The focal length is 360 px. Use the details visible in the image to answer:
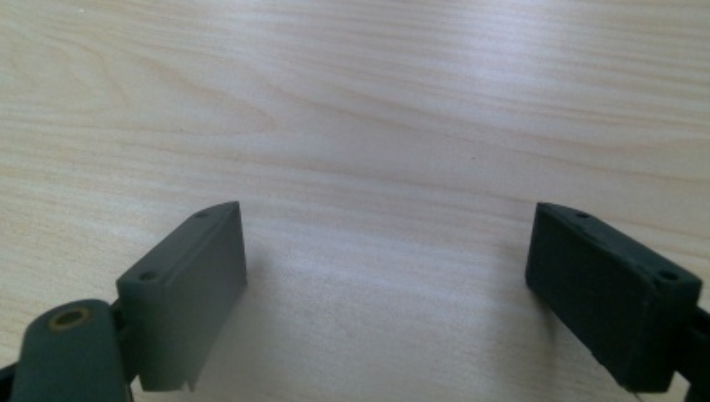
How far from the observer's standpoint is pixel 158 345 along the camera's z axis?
0.060 m

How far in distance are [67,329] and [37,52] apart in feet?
0.476

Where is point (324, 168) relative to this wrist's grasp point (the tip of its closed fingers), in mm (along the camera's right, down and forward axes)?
(-19, -19, 6)

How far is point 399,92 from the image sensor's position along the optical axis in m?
0.133

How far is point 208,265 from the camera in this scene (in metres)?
0.072

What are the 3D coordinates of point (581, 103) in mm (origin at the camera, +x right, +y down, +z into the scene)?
(83, -36, 131)

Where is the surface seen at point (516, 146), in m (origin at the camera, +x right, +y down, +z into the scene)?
(0.055, -0.019, 0.122)

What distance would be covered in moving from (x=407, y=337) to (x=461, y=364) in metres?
0.015

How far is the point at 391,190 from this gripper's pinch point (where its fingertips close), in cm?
1.3

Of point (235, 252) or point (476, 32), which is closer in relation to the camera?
point (235, 252)

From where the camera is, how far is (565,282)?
78mm

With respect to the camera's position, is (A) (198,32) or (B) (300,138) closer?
(B) (300,138)

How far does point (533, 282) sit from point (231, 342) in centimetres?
8.2

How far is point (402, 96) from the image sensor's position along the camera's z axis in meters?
0.132

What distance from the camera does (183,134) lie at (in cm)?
12.5

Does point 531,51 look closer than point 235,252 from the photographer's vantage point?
No

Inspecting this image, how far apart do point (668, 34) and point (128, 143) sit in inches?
8.37

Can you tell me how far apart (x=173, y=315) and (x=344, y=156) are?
0.074 m

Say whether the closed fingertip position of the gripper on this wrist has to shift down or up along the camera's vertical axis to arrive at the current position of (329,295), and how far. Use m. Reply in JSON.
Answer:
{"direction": "down", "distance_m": 0.018}

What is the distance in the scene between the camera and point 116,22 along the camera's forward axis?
15.2cm

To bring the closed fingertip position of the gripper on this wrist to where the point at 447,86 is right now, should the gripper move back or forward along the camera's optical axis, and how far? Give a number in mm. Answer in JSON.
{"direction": "forward", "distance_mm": 22}

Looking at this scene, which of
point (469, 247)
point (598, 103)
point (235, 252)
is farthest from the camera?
point (598, 103)

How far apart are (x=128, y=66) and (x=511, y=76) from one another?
0.485ft

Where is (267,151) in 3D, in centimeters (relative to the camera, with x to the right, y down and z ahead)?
(-2.9, -1.7, 12.2)

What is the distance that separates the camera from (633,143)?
0.403ft

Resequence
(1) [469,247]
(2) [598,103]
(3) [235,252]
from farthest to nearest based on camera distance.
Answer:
(2) [598,103]
(1) [469,247]
(3) [235,252]

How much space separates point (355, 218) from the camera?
111 millimetres
